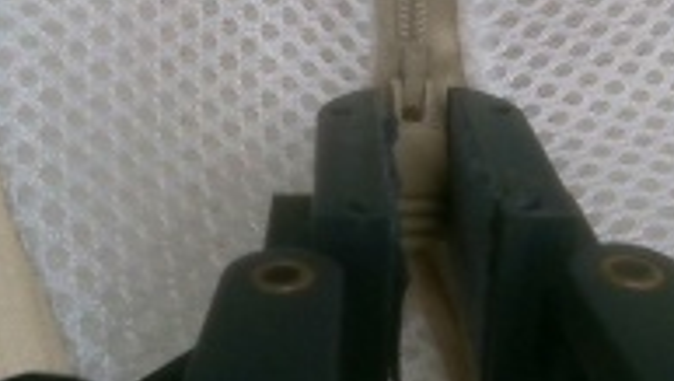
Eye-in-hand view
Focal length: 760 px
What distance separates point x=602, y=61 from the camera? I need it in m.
About 0.113 metres.
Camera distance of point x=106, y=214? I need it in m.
The camera is 0.104 metres from point x=106, y=214.
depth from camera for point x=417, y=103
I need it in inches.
It's roughly 4.0 inches from the lens.
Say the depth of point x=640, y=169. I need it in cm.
I'd say 10.8 centimetres.
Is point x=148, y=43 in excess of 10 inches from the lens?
No.
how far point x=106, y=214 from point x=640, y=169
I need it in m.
Looks like 0.075 metres.
